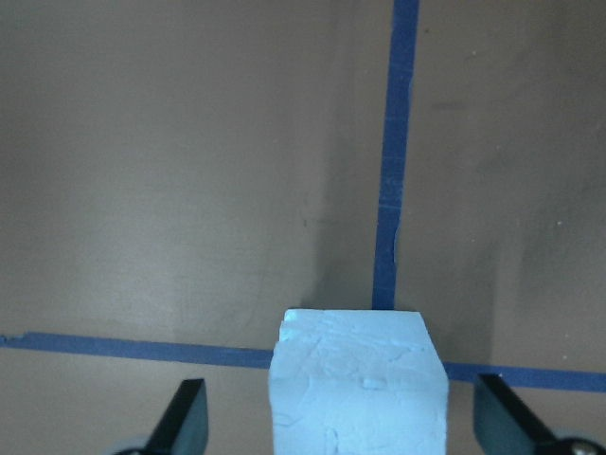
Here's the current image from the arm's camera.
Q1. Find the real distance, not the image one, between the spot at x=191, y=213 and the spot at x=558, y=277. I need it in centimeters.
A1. It comes to 16.3cm.

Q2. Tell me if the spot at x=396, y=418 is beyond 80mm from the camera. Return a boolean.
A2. true

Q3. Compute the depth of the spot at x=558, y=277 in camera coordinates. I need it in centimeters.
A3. Somewhere near 19.0cm.

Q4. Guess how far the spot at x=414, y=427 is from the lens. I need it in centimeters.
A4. Depth: 14.6cm.

